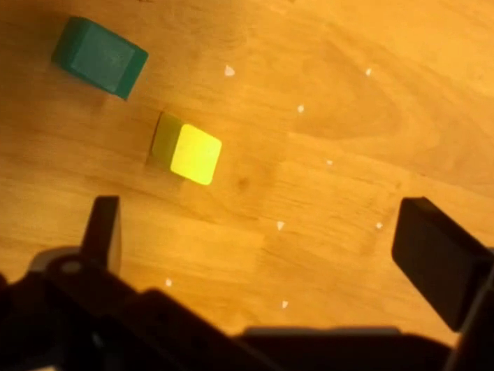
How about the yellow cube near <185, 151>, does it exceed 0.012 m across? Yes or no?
Yes
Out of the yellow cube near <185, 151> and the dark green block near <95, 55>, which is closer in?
The dark green block is closer to the camera.
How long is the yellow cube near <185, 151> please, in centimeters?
Approximately 4.2 cm.
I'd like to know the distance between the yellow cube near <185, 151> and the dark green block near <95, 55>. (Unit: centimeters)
The distance is about 7.8 cm.
